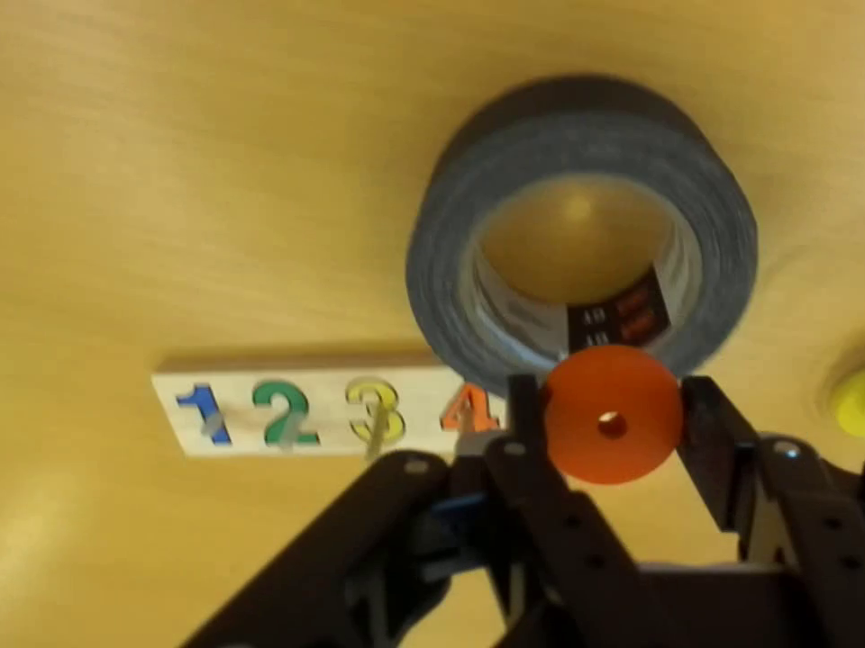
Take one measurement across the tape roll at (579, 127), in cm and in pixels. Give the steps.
Actual span ≈ 11.1 cm
Edge pixels: (409, 248), (750, 212)
Span in pixels = √((750 − 409)² + (248 − 212)²) = 343 px
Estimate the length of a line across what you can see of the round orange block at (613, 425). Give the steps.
Actual span ≈ 3.5 cm
Edge pixels: (611, 345), (615, 483)
Span in pixels = √((615 − 611)² + (483 − 345)²) = 138 px
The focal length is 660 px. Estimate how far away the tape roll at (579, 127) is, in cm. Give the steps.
Depth = focal length × actual span / span in pixels = 660 × 11.1 / 343 = 21.4 cm
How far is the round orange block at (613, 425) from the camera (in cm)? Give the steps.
Depth = focal length × actual span / span in pixels = 660 × 3.5 / 138 = 16.7 cm
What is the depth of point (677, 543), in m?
0.380
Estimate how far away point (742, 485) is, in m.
0.131
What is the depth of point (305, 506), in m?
0.379
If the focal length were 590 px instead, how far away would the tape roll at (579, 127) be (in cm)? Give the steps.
Depth = focal length × actual span / span in pixels = 590 × 11.1 / 343 = 19.1 cm
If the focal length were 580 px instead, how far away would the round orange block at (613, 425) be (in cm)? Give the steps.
Depth = focal length × actual span / span in pixels = 580 × 3.5 / 138 = 14.7 cm
